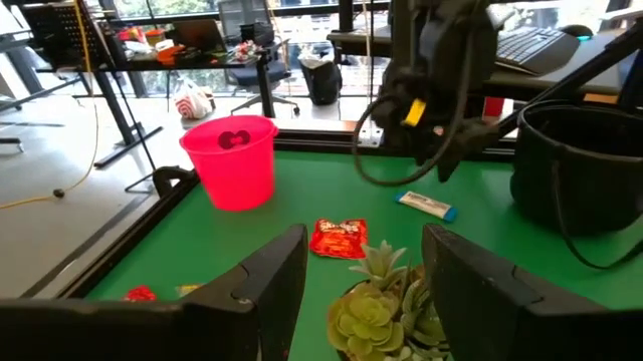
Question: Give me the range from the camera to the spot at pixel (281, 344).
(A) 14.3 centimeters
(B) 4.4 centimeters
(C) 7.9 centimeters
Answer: C

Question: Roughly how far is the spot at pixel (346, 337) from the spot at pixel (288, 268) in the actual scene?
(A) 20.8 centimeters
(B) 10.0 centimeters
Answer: A

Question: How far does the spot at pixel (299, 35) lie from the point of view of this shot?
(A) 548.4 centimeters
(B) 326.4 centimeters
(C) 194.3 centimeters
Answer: B

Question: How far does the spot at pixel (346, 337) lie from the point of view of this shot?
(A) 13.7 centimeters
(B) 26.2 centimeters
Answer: B

